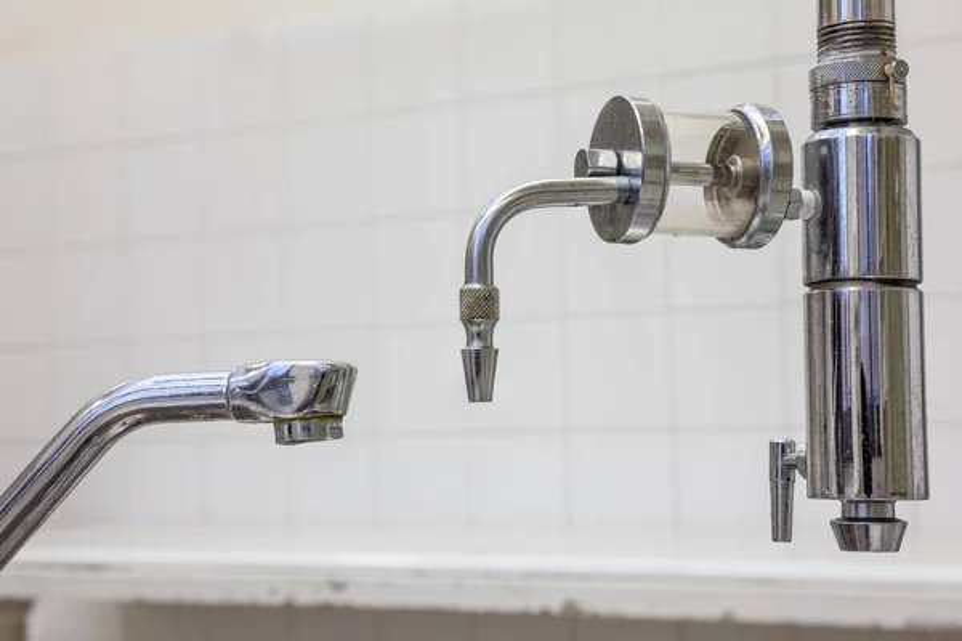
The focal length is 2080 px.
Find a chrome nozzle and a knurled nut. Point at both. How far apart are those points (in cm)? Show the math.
Chrome nozzle: pixel (480, 338), depth ~ 70.7 cm
Knurled nut: pixel (858, 103), depth ~ 72.4 cm
Offset across the image ~ 15.5 cm
Depth offset = 72.4 - 70.7 = 1.7 cm
Distance = sqrt(offset across the image**2 + depth offset**2) = sqrt(15.5**2 + 1.7**2) = 15.6 cm
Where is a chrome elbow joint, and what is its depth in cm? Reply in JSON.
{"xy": [483, 265], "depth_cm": 70.7}
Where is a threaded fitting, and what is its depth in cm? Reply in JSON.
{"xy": [856, 40], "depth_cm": 72.4}
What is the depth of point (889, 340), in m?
0.709
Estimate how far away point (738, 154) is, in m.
0.739
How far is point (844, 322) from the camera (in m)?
0.713
